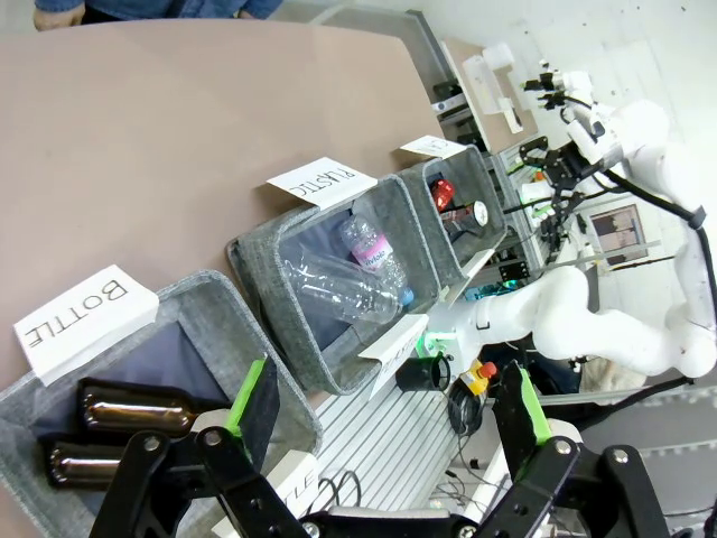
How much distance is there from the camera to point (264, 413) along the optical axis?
126 millimetres

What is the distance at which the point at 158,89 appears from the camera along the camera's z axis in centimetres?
44.3

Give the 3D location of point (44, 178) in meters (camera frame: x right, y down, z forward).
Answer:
(-0.332, -0.101, 0.329)

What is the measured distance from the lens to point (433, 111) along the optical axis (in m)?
0.973

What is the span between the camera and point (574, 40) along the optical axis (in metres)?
2.435

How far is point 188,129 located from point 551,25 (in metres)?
3.164

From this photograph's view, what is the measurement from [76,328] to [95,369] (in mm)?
76

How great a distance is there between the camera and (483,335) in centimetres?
91.8

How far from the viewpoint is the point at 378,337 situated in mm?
615

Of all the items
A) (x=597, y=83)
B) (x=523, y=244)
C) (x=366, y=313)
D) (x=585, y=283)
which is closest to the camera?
(x=366, y=313)

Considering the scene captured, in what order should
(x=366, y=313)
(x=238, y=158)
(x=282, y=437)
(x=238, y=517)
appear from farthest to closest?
(x=366, y=313)
(x=238, y=158)
(x=282, y=437)
(x=238, y=517)

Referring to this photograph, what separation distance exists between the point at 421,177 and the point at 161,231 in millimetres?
430

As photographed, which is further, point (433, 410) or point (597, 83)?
point (597, 83)

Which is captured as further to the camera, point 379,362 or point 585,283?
point 585,283

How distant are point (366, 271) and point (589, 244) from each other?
8.068ft

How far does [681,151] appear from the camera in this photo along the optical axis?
51.9 centimetres

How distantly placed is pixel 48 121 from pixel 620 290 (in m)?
3.602

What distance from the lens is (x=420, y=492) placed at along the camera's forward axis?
900 mm

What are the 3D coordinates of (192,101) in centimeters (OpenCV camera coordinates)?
(-22.4, -23.2, 48.0)

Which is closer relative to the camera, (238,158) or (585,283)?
(238,158)

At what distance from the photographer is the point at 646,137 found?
58.4 centimetres

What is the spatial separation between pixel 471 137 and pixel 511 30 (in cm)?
99.3

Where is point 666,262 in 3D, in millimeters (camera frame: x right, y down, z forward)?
(2413, -94, 2556)
